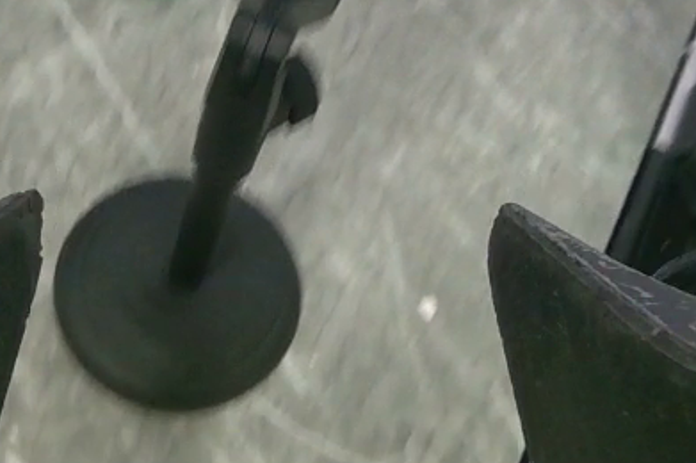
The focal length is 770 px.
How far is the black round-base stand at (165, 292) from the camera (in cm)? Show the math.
Actual size ≈ 11.2 cm
Edges: (60, 259), (294, 334)
Apparent size = √((294 − 60)² + (334 − 259)²) = 246 px
Depth = focal length × actual size ÷ apparent size = 770 × 11.2 ÷ 246 = 35.1 cm
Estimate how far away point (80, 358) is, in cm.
33.0
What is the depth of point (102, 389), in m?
0.333
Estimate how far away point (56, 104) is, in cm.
40.4
